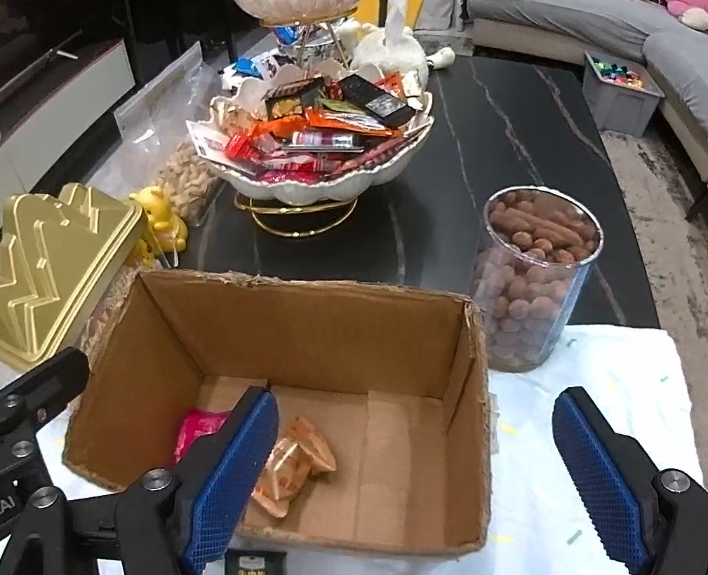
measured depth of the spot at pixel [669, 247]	96.9cm.
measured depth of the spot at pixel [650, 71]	121.6cm.
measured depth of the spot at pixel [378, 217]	52.0cm.
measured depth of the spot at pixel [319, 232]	50.9cm.
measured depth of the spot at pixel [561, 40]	137.5cm.
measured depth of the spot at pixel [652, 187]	113.3cm.
